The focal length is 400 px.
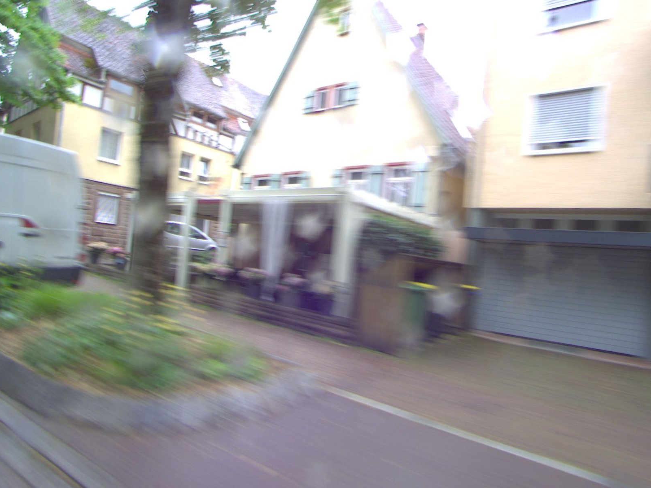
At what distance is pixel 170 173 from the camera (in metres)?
4.56

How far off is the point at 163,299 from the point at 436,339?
5100 mm

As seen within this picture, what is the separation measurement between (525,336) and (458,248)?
8.28 ft

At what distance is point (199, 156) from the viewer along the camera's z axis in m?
20.7

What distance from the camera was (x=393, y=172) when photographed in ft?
38.4

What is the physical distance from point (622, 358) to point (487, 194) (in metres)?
4.41

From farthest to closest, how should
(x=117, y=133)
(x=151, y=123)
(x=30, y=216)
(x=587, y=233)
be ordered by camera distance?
(x=117, y=133)
(x=587, y=233)
(x=30, y=216)
(x=151, y=123)

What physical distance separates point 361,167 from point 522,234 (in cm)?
529

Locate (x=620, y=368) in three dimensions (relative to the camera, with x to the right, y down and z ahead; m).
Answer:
(5.31, 2.15, 7.03)

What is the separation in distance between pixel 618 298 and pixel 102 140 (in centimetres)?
1905

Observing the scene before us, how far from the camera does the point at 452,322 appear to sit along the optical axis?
8.60m

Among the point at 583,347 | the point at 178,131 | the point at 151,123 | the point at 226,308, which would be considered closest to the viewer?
the point at 151,123

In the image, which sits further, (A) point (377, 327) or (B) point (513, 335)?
(B) point (513, 335)

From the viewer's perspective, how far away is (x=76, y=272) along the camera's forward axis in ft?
21.6

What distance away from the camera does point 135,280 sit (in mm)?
4385

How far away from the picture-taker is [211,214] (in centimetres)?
1306

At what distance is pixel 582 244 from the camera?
7690mm

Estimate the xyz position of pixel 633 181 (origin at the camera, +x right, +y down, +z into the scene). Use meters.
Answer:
(6.39, -1.24, 8.21)

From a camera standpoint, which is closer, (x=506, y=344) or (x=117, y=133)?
(x=506, y=344)

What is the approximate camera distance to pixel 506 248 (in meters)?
9.63

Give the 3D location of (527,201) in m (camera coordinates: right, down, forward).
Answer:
(4.73, -0.94, 9.32)

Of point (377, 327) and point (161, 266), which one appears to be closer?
point (161, 266)

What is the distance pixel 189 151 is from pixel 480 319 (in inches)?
634
